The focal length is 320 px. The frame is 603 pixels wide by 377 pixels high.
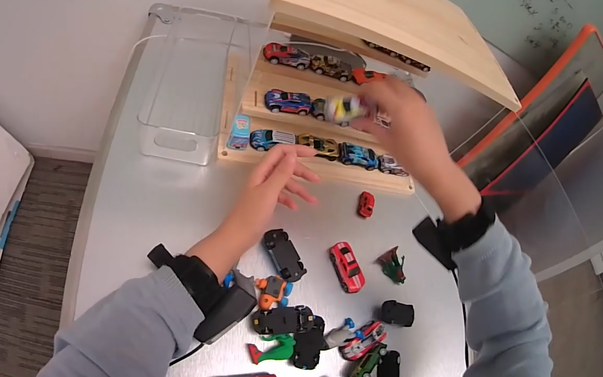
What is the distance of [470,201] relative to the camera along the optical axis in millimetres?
299

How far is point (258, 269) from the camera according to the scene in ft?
1.214

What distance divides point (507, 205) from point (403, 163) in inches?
20.16

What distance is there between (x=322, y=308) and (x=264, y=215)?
0.480 feet

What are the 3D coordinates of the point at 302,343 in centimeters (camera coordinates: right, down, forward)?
(0.7, 17.5, 33.5)

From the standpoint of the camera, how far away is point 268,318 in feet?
1.092

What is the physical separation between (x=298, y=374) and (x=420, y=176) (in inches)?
10.27

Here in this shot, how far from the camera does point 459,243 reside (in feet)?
1.059

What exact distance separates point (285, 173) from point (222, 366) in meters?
0.224

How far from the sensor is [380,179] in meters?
0.505

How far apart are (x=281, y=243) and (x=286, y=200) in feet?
0.168

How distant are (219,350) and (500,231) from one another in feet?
1.074

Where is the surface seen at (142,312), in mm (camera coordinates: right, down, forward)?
(-135, 112, 243)

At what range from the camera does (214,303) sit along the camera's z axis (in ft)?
0.966

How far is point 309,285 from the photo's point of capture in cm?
38.9

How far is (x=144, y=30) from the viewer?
482mm

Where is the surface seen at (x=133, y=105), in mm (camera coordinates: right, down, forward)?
(-233, -117, 399)

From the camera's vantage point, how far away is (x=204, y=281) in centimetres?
29.2
